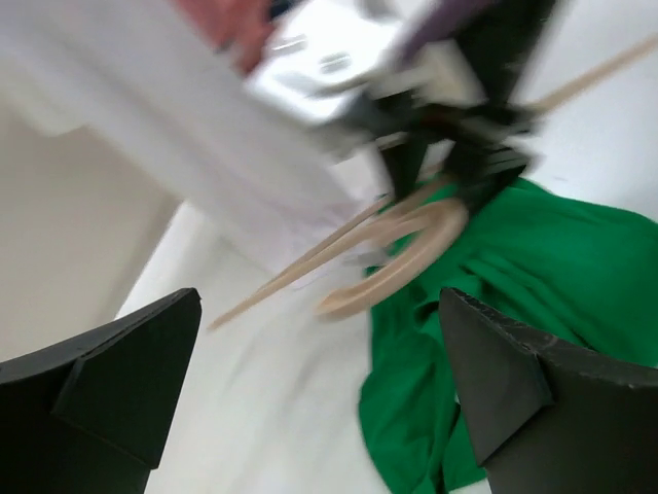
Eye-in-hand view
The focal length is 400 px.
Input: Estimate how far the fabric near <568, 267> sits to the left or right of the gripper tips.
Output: Seen from the wrist camera, the fabric near <568, 267> is offset from the fingertips by 22.0 cm to the right.
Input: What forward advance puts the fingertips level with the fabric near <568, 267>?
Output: The forward offset of the fabric near <568, 267> from the gripper's fingertips along the approach axis is 13.5 cm.
